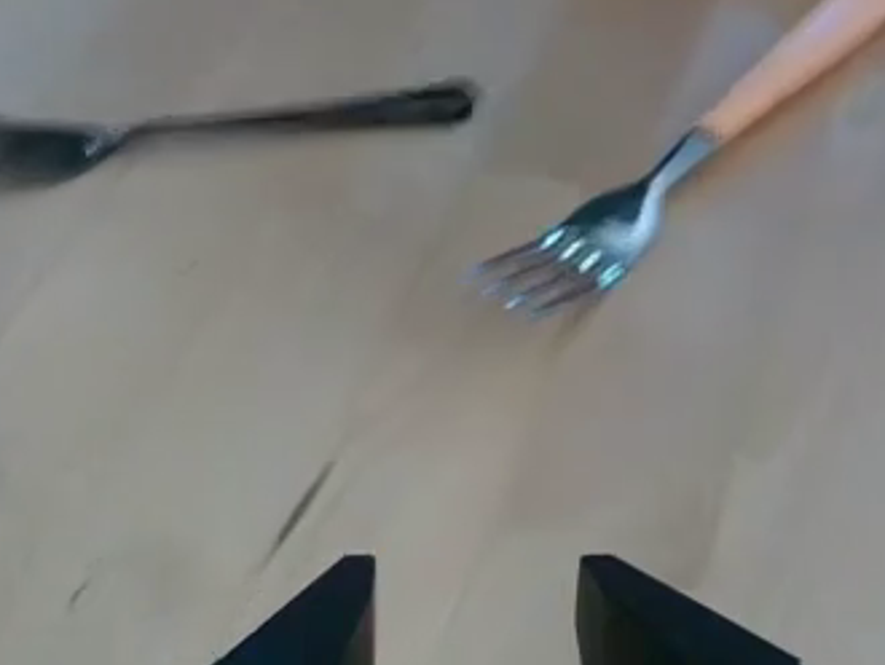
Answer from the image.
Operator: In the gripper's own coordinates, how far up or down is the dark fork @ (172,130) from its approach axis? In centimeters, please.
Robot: 5.4 up
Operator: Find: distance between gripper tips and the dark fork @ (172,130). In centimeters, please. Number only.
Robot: 20.8
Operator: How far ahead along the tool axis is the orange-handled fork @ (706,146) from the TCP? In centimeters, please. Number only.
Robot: 16.6
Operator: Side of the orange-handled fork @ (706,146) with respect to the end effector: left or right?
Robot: right
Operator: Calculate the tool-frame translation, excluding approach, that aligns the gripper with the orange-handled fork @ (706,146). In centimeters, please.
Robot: 7.9 right and 5.0 up
